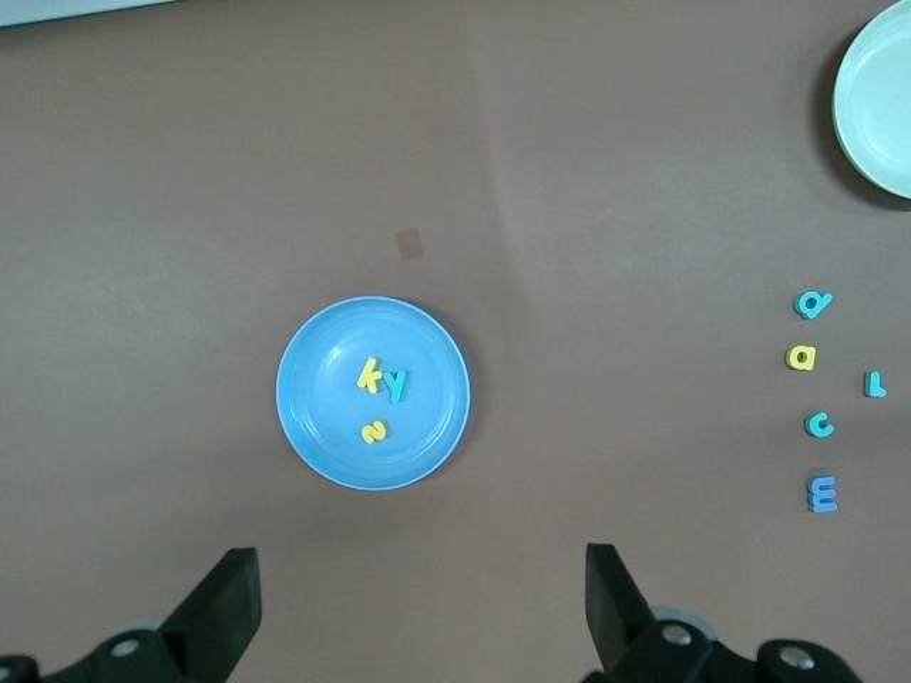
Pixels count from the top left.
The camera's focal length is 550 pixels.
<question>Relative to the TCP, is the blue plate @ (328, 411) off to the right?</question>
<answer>No.</answer>
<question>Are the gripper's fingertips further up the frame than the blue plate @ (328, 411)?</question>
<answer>No.</answer>
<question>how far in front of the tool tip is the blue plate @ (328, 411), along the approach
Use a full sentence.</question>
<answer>Depth-wise, along the approach, the blue plate @ (328, 411) lies in front of the fingers by 0.412 meters.</answer>
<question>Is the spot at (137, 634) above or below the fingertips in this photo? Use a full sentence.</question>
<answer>The spot at (137, 634) appears below the fingertips in the photo.</answer>
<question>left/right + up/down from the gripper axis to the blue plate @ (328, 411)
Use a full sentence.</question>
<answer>To line the gripper up with the blue plate @ (328, 411) in its own frame, it should move 0.129 meters to the left and 0.041 meters down.</answer>
